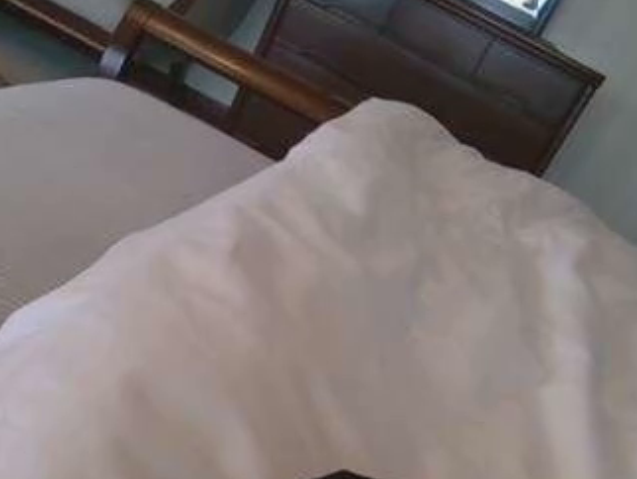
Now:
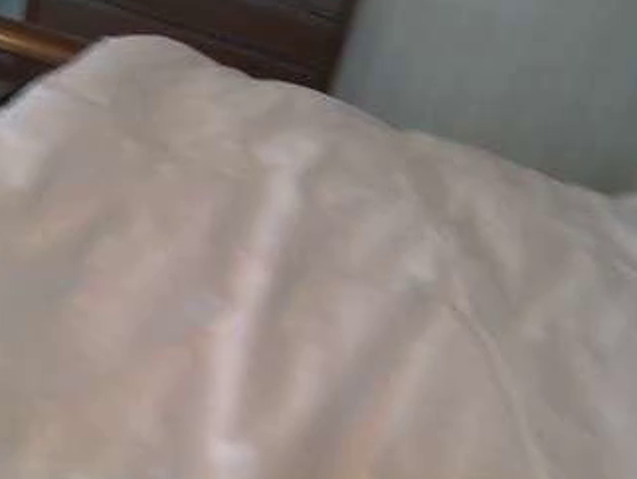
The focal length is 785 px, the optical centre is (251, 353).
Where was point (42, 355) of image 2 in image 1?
[408, 378]
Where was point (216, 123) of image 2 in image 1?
[477, 197]
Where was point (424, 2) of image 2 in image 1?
out of view
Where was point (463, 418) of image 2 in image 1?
out of view
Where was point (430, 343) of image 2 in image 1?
out of view
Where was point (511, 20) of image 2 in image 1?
out of view
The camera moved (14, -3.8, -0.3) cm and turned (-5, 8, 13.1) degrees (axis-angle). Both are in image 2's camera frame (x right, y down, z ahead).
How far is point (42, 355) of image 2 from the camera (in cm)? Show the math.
In image 1: (408, 378)
Lens distortion: small
With the camera's turn undone = (408, 378) rotated by (5, -8, -13.1) degrees = (291, 287)
Disparity in x = 291 - 42 = 249 px
Pixels from centre = 291 - 251 = 40 px
Depth = (focal length * move right - pixels from centre * move ahead) / disparity = (785 * 14 - 40 * (-0.3)) / 249 = (10990 - (-12)) / 249 = 11002 / 249 = 44.2 cm
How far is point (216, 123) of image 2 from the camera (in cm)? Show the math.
In image 1: (477, 197)
Lens distortion: small
With the camera's turn undone = (477, 197) rotated by (5, -8, -13.1) degrees = (319, 95)
Disparity in x = 319 - 216 = 103 px
Pixels from centre = 319 - 251 = 68 px
Depth = (focal length * move right - pixels from centre * move ahead) / disparity = (785 * 14 - 68 * (-0.3)) / 103 = (10990 - (-20.4)) / 103 = 11010.4 / 103 = 106.9 cm
